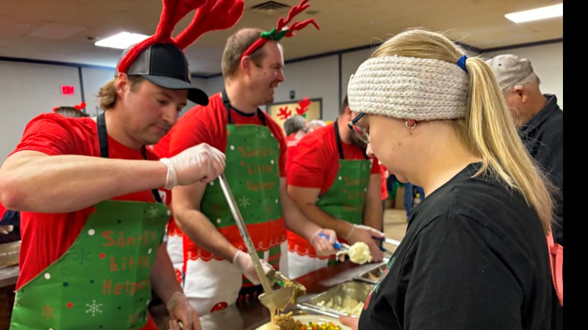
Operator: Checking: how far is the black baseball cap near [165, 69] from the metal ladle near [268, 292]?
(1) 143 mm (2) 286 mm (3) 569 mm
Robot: 3
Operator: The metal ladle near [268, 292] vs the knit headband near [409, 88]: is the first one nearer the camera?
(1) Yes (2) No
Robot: 2
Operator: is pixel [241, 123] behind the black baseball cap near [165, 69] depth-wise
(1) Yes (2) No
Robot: 1
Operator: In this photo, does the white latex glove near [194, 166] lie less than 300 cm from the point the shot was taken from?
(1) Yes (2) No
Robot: 1
